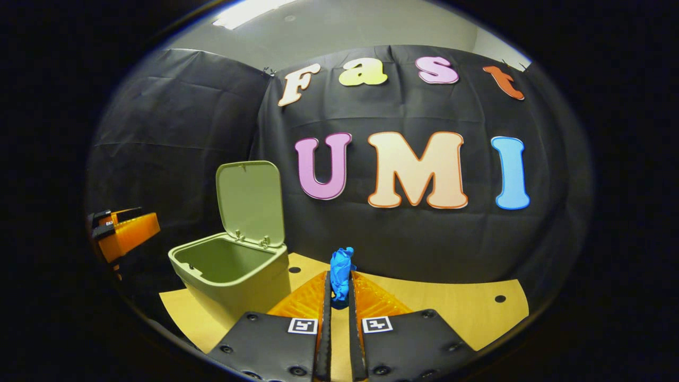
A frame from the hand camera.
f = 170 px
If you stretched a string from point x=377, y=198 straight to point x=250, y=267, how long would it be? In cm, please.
49.9cm
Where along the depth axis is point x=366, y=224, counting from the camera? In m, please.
0.666m
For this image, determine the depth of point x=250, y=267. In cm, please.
37.6cm
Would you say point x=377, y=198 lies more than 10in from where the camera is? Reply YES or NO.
YES
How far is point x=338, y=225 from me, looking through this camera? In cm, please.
73.0cm
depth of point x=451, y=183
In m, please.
0.501m
